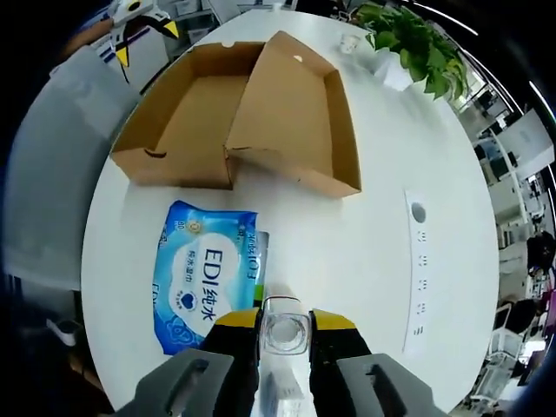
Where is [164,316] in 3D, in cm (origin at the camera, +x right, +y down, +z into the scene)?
(-12.8, 9.8, 14.5)

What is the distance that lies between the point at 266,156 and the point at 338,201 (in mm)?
136

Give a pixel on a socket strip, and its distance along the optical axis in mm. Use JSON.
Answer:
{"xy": [417, 269], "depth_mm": 242}

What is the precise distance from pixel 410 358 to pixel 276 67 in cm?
54.0

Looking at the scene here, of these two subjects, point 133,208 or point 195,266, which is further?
point 133,208

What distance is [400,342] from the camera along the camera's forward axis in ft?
0.68

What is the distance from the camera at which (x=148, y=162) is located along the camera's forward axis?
0.15 meters

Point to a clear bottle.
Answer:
(285,333)

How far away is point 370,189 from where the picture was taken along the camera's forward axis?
0.26 metres

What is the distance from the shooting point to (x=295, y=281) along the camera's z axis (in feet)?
0.70

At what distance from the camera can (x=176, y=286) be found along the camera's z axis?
0.517 ft

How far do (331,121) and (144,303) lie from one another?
39.1 centimetres

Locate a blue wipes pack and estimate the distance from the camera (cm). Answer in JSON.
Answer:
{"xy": [207, 278], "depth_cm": 16.6}

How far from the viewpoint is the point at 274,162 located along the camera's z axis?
15.9 centimetres

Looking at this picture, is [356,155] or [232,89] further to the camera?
[232,89]

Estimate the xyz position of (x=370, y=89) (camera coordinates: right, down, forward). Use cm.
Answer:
(22.5, -35.7, 35.1)

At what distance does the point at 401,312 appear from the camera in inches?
8.69

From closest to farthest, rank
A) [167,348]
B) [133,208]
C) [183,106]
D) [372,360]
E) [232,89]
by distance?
[372,360]
[167,348]
[133,208]
[183,106]
[232,89]

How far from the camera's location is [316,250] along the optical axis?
0.738ft

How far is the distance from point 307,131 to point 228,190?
0.14m
